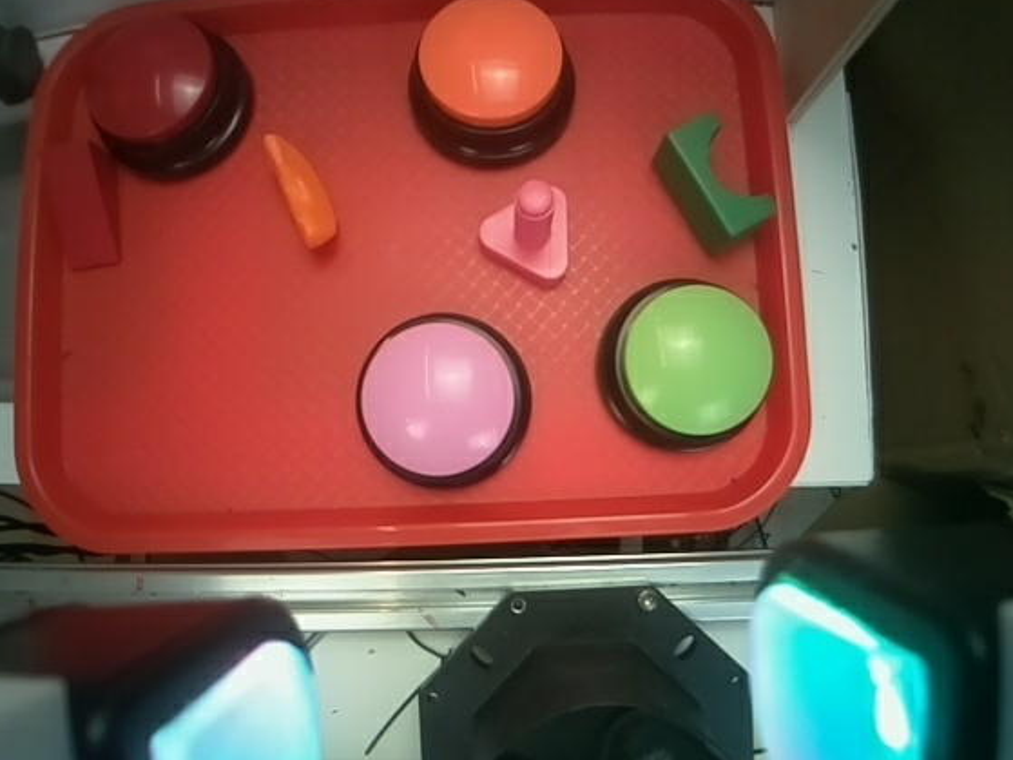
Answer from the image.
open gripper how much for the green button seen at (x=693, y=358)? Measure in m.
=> 0.08 m
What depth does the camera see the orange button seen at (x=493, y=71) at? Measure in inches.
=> 11 in
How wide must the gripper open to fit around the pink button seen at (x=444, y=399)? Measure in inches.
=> 3 in
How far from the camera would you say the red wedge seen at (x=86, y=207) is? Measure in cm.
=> 29 cm
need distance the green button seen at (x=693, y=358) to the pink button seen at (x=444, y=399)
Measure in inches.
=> 5 in
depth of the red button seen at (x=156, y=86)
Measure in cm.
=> 27 cm
